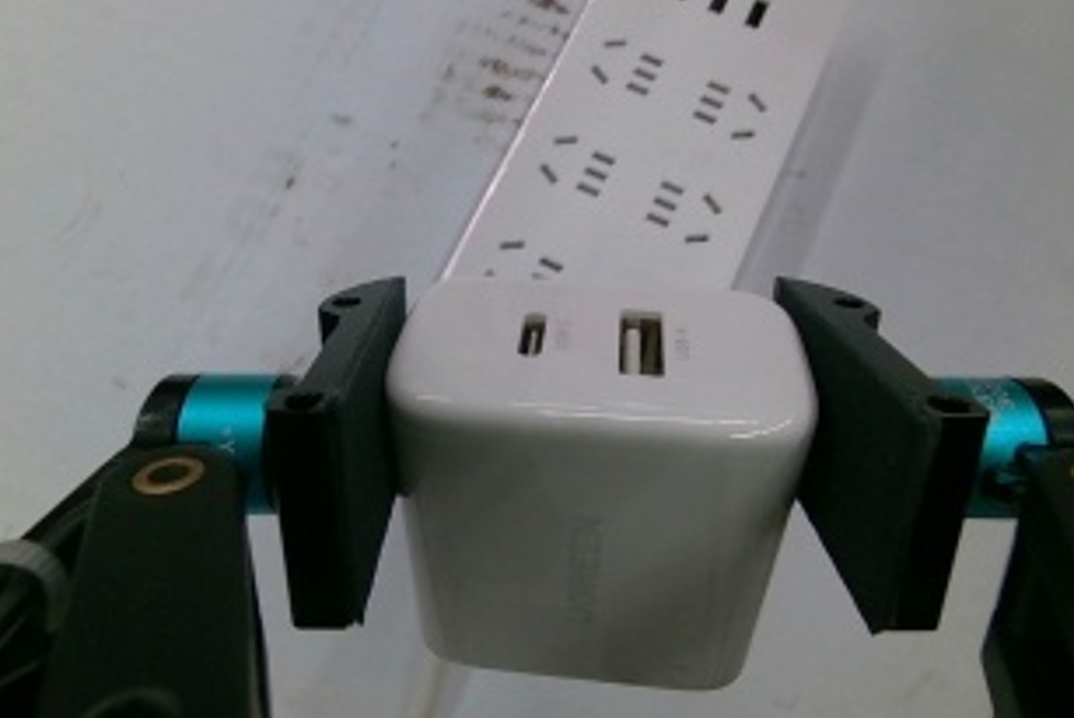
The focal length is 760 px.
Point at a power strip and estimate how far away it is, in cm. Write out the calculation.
Location: (631, 187)
Opposite edges: (548, 85), (776, 183)
Apparent size = sqrt((776 - 548)^2 + (183 - 85)^2) = 248 px
True size ≈ 8.5 cm
Depth = focal length * true size / apparent size = 760 * 8.5 / 248 = 26.0 cm
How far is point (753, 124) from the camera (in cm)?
26.1
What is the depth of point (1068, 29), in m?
0.30
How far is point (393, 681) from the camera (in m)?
0.24
